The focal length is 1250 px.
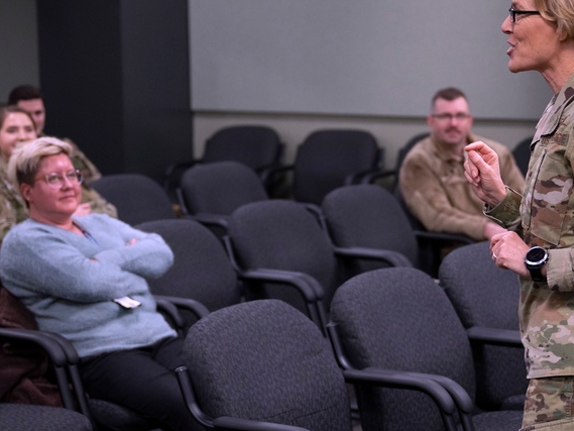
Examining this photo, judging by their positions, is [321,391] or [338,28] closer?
[321,391]

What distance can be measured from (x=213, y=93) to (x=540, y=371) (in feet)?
18.7

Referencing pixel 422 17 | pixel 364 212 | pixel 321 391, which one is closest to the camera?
pixel 321 391

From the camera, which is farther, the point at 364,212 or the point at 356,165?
the point at 356,165

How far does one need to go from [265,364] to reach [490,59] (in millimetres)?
4338

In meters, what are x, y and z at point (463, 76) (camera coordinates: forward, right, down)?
(6.93, 0.98, -0.77)

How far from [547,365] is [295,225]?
2.63 meters

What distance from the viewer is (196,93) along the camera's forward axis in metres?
7.82

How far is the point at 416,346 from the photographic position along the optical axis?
3.21 metres

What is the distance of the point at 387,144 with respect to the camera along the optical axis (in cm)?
727

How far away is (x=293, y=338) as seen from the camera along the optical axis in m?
2.92

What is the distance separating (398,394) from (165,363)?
85 cm

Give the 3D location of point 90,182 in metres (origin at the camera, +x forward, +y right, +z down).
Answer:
(5.40, -0.85, -0.14)

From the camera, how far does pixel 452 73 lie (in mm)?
6958

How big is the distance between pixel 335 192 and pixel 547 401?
2.90 m

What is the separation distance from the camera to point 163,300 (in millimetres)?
3929

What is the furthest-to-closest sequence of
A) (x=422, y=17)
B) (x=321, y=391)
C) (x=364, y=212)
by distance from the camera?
(x=422, y=17) → (x=364, y=212) → (x=321, y=391)

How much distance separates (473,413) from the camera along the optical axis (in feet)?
11.1

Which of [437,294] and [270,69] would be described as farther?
[270,69]

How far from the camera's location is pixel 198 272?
14.2 ft

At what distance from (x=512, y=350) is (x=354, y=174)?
138 inches

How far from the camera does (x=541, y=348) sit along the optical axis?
223 centimetres

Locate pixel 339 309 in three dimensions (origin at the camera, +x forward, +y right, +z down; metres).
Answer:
(3.12, 0.13, 0.24)
